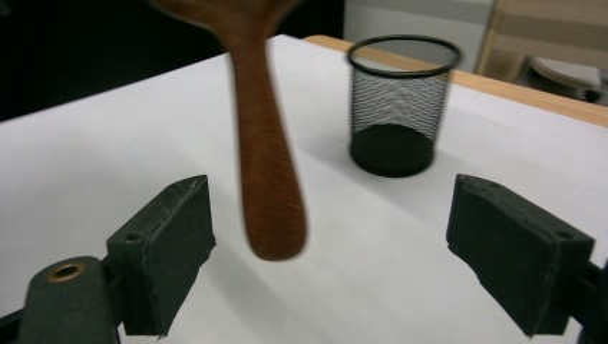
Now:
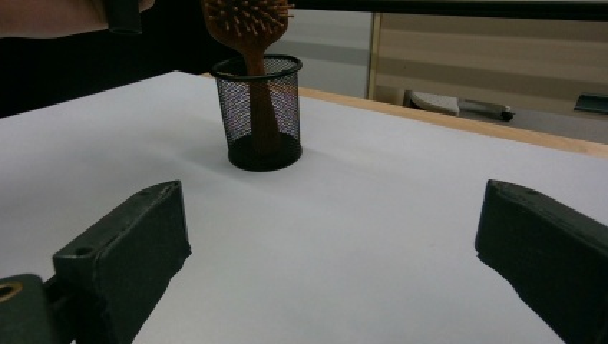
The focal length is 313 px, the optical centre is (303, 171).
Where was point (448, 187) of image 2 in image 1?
out of view
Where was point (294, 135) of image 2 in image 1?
[430, 138]
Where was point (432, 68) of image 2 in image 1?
[578, 29]
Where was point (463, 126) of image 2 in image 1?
out of view
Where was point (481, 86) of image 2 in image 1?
out of view
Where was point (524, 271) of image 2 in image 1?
on the gripper
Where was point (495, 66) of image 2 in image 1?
out of view
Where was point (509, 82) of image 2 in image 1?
out of view
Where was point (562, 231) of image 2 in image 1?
on the gripper
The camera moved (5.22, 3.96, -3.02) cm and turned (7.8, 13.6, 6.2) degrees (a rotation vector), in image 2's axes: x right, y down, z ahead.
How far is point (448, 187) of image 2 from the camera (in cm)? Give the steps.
Match in image 1: out of view, so can't triangulate
Depth ≈ 29.3 cm
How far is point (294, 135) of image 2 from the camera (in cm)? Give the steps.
Match in image 1: (430, 138)
Lens distortion: small
With the camera's turn undone = (430, 138) rotated by (-7.8, -13.6, -6.2) degrees = (347, 173)
Disparity in x = 347 - 294 = 53 px
Pixels from centre = 347 - 303 = 44 px
Depth = (focal length · move right - pixels from centre · move ahead) / disparity = (313 · 5.22 - 44 · (-3.02)) / 53 = (1633.86 - (-132.88)) / 53 = 1766.74 / 53 = 33.3 cm
